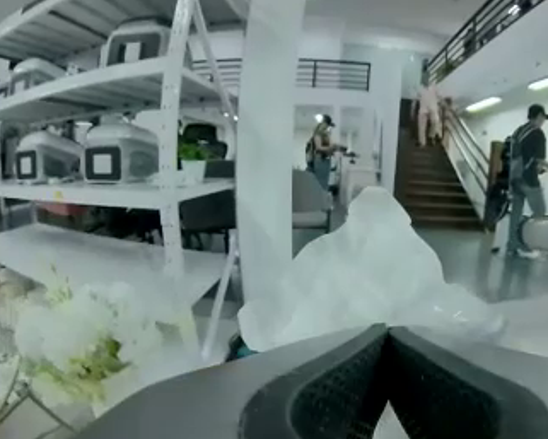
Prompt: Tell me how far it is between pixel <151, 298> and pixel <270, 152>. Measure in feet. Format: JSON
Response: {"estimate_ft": 2.7}

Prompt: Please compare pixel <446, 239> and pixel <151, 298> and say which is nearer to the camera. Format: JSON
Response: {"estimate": "pixel <151, 298>"}

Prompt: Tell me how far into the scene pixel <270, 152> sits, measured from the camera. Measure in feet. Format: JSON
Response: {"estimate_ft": 4.1}

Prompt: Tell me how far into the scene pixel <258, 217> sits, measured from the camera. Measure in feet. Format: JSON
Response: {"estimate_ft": 4.3}

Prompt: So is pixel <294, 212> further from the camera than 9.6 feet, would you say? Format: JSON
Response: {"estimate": false}

